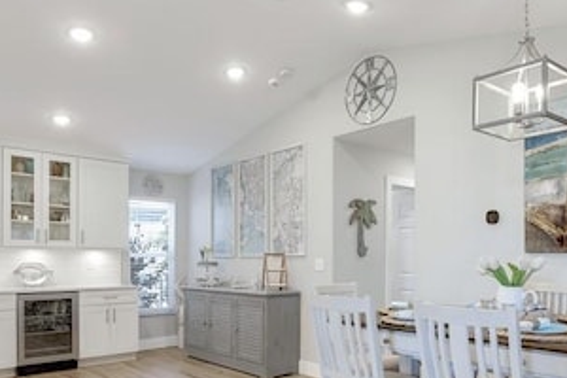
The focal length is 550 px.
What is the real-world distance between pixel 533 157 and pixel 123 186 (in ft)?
14.8

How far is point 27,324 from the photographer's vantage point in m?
5.48

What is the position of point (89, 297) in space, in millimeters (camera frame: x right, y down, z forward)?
(-2020, 1162, 5795)

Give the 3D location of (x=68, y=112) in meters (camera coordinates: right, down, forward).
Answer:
(-2.00, -0.69, 5.41)

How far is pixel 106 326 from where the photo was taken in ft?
19.3

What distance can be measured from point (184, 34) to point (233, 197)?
2.43 metres

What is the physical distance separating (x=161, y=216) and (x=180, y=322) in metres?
1.39

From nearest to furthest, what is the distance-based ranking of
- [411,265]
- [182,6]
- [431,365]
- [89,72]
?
[431,365] < [182,6] < [89,72] < [411,265]

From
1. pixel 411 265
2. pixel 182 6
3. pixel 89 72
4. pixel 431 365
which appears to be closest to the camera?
pixel 431 365

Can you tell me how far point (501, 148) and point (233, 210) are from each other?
335 centimetres

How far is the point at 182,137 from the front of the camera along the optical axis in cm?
612

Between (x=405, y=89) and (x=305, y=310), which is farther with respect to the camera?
(x=305, y=310)

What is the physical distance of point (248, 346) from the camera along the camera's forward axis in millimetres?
5297

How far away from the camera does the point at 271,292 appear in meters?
5.22

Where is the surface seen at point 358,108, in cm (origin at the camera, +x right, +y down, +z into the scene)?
(67, -69, 493)

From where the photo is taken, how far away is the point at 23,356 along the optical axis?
539 cm

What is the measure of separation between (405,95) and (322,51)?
783mm

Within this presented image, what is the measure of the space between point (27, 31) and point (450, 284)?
3.50 m

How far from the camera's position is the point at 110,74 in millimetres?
4764

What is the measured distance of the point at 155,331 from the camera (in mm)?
6872

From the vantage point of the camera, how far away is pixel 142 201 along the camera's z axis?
7059 mm

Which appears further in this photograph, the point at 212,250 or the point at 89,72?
the point at 212,250

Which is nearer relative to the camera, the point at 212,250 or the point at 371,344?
the point at 371,344
